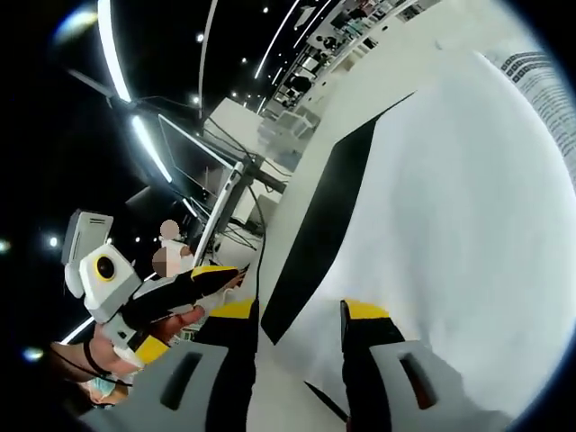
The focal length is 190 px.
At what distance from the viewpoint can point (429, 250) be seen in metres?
0.085

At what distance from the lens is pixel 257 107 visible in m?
4.297

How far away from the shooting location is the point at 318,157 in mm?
376

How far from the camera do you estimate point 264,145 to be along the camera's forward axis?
394.7cm

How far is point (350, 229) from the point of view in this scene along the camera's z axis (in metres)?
0.167

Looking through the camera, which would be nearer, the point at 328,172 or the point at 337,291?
the point at 337,291

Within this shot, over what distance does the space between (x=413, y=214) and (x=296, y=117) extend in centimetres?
307.2

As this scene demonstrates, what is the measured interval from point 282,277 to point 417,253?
0.594 feet

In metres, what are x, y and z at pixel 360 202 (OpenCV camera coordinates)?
(0.062, -0.017, 0.173)

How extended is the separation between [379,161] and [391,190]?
5.0 cm

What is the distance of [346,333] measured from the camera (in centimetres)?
8.5

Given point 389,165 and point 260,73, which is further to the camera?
point 260,73

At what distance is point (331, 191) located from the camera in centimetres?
24.1

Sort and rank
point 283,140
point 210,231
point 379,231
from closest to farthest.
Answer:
point 379,231 → point 210,231 → point 283,140

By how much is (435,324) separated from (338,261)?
0.337 ft

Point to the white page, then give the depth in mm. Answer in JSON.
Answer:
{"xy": [432, 207], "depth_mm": 95}

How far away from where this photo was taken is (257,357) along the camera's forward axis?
7.20 inches

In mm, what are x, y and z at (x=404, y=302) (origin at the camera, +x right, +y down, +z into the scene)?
(59, 45, 84)
